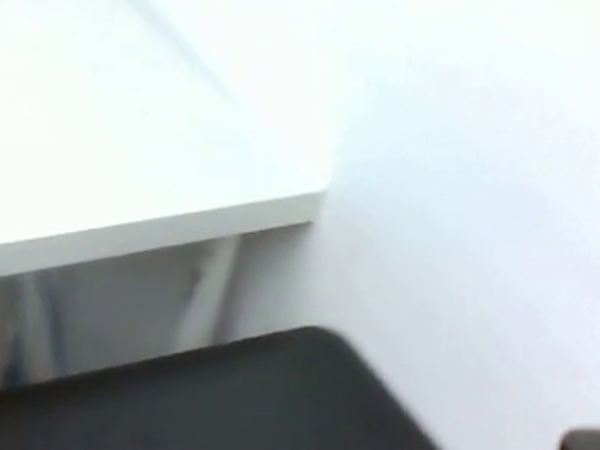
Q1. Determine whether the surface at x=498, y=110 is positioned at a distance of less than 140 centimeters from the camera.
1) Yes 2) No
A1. 1)

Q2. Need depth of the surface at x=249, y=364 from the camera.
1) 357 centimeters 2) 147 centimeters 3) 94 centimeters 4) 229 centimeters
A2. 3)

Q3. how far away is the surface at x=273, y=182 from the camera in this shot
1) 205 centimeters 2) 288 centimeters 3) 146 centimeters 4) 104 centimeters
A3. 4)

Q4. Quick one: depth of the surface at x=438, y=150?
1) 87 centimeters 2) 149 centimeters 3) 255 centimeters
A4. 1)

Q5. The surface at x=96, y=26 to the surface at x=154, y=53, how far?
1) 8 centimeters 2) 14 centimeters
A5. 1)

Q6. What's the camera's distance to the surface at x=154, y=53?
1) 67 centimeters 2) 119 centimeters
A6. 2)

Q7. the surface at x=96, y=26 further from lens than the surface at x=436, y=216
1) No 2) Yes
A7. 2)

